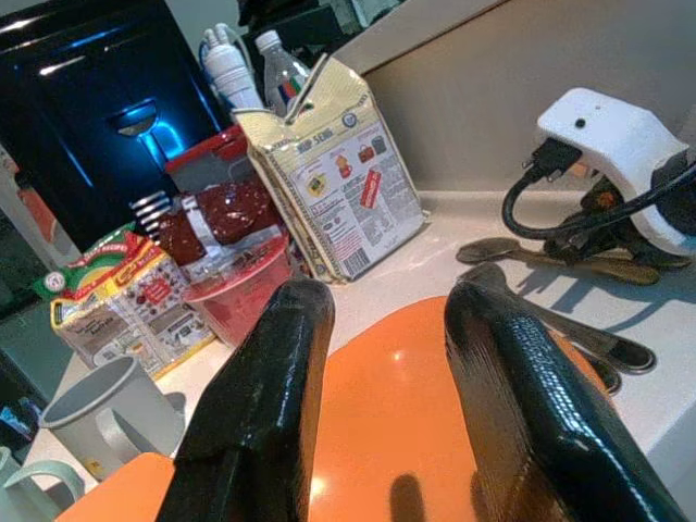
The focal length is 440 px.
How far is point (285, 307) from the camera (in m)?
0.081
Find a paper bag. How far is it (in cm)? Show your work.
Pixel: (332, 184)
Edge pixels: (297, 101), (383, 259)
Apparent span = sqrt((383 - 297)^2 + (259 - 101)^2) = 180 px
Physical span ≈ 21.2 cm
Depth = focal length * physical span / apparent span = 440 * 21.2 / 180 = 51.8 cm
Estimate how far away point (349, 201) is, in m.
0.492
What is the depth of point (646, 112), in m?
0.242
